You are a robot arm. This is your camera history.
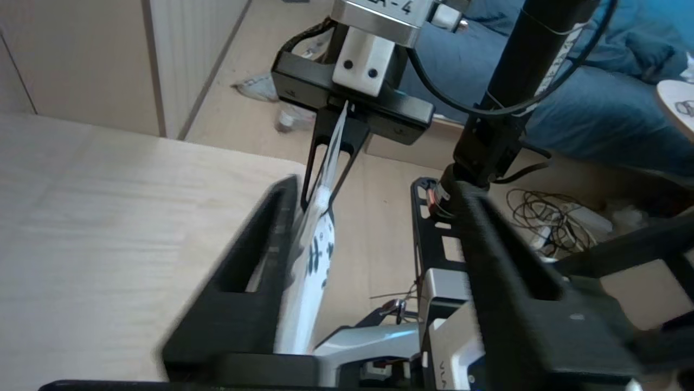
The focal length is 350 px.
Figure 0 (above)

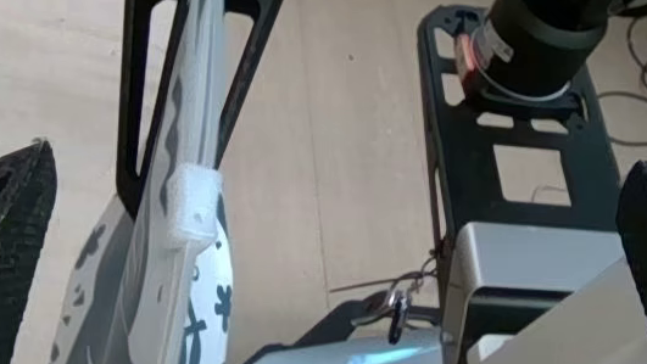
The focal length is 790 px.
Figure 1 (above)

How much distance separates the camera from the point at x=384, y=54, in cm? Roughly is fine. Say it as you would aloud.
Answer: One hundred fifty-five centimetres.
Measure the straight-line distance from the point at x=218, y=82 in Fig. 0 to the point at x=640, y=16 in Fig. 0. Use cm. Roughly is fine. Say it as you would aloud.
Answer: Two hundred nineteen centimetres.
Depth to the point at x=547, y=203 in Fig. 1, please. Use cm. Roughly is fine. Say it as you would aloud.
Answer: Sixty-one centimetres.
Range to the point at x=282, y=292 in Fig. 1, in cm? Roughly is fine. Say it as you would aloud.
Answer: One hundred twenty-one centimetres.
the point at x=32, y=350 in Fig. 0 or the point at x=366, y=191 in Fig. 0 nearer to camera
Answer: The point at x=32, y=350 in Fig. 0.
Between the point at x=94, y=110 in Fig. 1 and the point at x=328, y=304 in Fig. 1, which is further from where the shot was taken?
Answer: The point at x=328, y=304 in Fig. 1.
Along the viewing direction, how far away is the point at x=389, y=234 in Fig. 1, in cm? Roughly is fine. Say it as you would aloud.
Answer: One hundred thirty-three centimetres.
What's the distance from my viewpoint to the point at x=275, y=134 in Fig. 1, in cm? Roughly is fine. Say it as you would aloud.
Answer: One hundred thirty-six centimetres.
